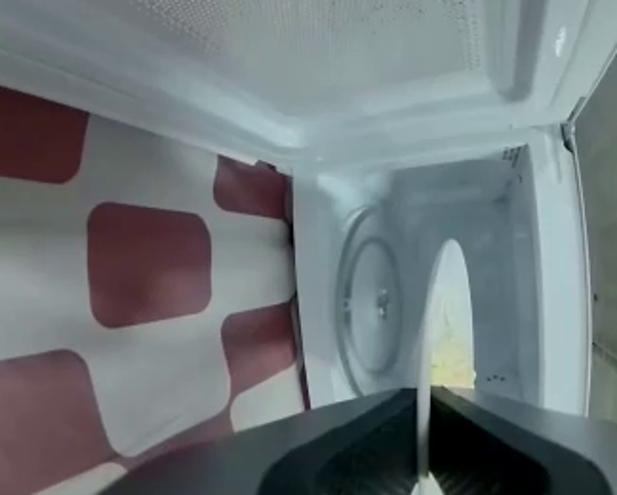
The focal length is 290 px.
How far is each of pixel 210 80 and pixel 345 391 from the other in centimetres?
26.9

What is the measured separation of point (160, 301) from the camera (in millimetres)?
185

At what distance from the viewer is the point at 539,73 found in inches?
3.71

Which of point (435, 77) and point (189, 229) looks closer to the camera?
point (435, 77)

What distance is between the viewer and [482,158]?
0.198m

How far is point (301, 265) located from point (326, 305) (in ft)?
0.137

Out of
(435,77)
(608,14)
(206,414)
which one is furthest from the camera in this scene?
(206,414)

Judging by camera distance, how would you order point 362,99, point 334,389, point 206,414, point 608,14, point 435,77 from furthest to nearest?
point 334,389
point 206,414
point 362,99
point 435,77
point 608,14

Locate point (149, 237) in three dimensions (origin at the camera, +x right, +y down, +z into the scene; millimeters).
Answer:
(-99, -6, 184)

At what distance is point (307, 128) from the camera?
0.672ft

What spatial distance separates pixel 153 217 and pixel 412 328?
1.257 feet

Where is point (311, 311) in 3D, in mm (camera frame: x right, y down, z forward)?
(1, 56, 259)

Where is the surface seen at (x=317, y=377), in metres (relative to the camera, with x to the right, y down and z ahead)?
(0.003, 0.118, 0.257)

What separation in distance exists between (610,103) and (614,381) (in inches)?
183.87

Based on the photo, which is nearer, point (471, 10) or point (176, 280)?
point (471, 10)

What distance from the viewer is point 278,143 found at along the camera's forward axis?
20.9cm

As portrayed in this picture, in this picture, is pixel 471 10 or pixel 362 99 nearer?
pixel 471 10

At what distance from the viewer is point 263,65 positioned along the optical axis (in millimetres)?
144

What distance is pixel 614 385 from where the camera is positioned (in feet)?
8.830

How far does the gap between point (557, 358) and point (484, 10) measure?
0.718 feet

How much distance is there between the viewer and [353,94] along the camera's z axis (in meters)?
0.163

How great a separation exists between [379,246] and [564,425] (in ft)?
1.046

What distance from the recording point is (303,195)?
10.46 inches
